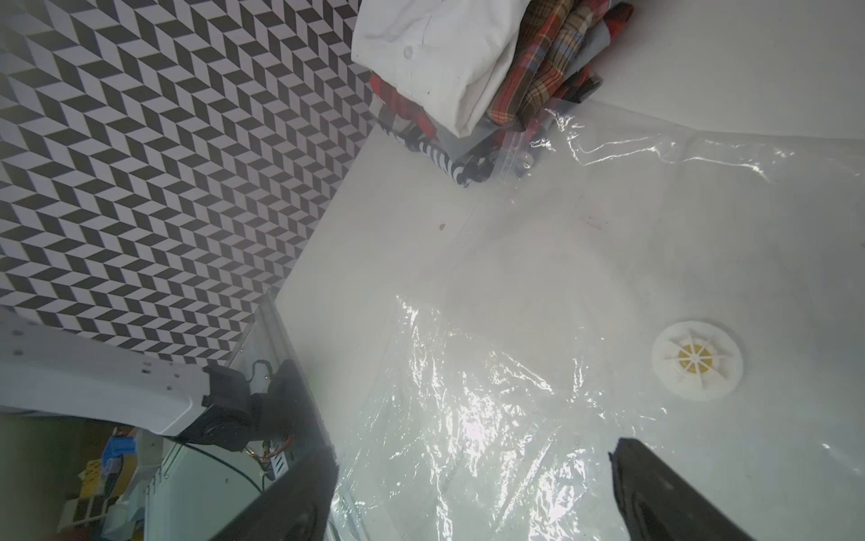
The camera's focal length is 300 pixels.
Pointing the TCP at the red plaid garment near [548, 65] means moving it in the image up.
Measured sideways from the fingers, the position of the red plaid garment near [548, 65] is 4 in to the right.
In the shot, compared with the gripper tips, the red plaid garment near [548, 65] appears higher.
